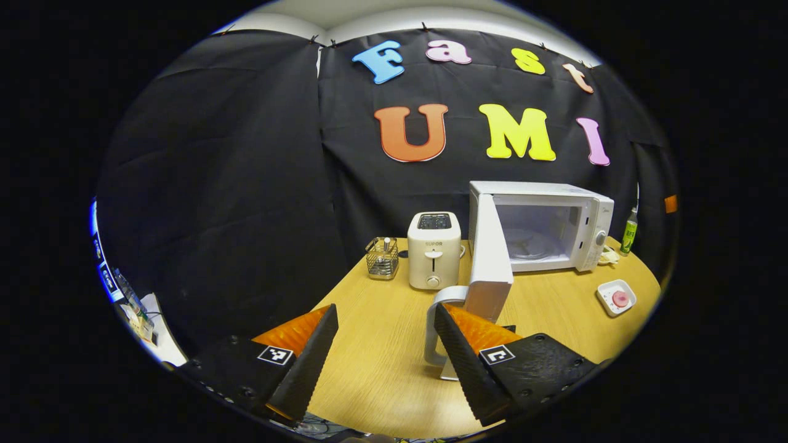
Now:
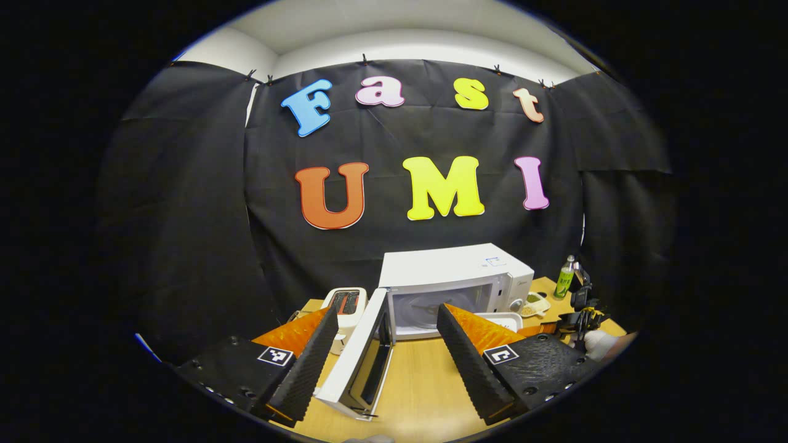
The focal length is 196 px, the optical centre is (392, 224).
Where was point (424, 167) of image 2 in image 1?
[499, 113]
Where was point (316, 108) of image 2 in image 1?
[389, 62]
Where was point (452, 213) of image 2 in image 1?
[528, 156]
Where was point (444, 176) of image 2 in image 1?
[518, 122]
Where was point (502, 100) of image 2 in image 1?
[556, 70]
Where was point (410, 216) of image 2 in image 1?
[489, 154]
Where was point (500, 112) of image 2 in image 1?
[556, 78]
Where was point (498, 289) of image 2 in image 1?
[586, 216]
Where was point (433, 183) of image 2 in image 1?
[508, 126]
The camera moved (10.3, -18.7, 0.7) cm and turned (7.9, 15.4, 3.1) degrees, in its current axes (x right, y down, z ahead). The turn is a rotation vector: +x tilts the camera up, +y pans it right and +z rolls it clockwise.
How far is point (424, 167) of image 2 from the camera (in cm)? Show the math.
In image 1: (499, 113)
Lens distortion: too large to triangulate
Depth by eye ≈ 75.5 cm
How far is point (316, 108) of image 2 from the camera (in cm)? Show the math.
In image 1: (389, 62)
Lens distortion: too large to triangulate
Depth by eye ≈ 69.0 cm
